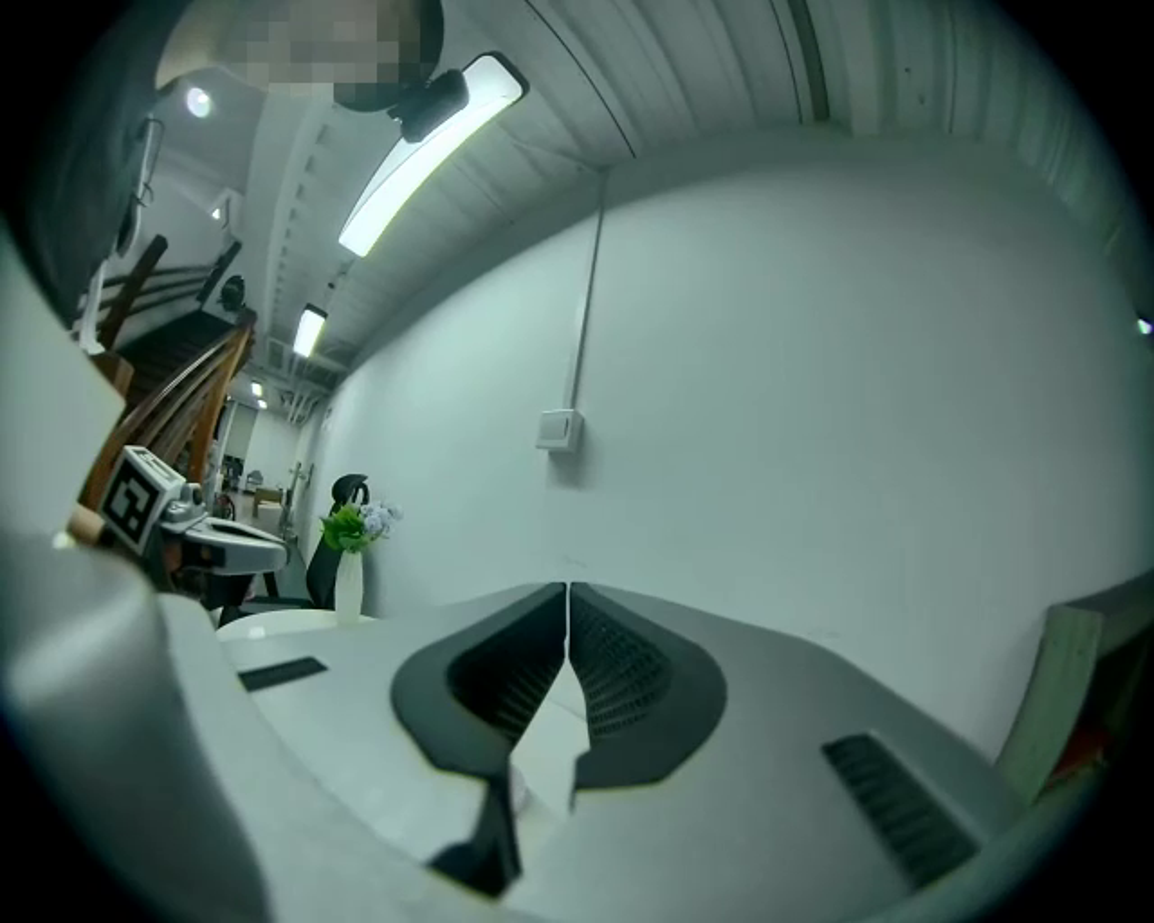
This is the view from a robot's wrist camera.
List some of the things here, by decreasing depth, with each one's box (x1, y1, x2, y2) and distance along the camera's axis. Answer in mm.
- white wall switch box: [537, 409, 582, 452]; 572 mm
- white vase: [335, 553, 364, 624]; 538 mm

